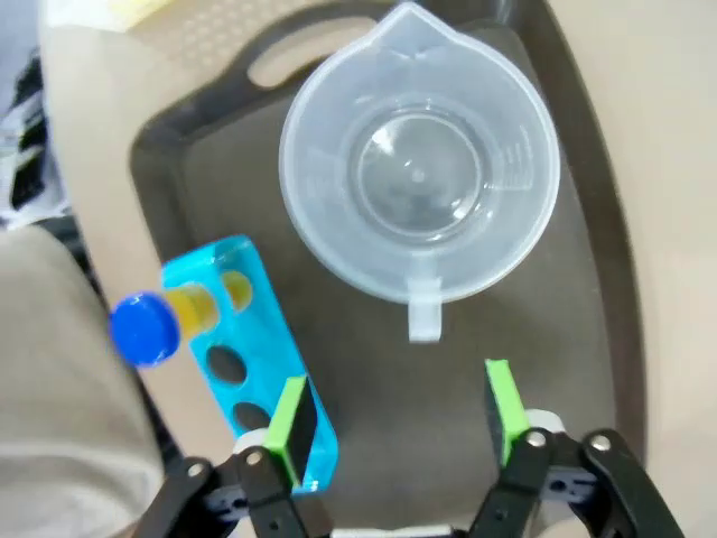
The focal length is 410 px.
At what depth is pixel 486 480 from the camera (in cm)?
28.5

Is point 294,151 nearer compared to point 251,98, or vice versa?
point 294,151

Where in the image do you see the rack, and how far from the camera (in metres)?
[252, 359], 0.223 metres

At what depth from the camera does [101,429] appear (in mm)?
282

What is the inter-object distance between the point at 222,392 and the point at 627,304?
258 mm

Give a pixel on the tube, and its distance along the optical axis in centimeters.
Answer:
[169,319], 16.6 centimeters

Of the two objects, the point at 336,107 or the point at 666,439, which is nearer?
the point at 336,107

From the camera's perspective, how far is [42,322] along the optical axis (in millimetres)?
262

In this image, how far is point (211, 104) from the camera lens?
23.5 centimetres

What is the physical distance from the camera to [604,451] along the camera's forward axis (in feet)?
0.274

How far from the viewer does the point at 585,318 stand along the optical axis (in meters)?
0.246

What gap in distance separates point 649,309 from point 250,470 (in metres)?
0.280

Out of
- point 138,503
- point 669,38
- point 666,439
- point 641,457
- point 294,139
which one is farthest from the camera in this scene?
point 138,503

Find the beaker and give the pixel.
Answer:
[420,202]

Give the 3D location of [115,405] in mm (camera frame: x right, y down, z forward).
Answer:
(-220, 116, 306)

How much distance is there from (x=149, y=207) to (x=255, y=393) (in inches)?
5.49

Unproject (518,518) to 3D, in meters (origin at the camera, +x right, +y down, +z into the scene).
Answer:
(0.033, 0.051, 0.070)

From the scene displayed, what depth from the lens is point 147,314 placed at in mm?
160

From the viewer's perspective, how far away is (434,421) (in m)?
0.278

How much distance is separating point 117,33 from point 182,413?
32.3 cm
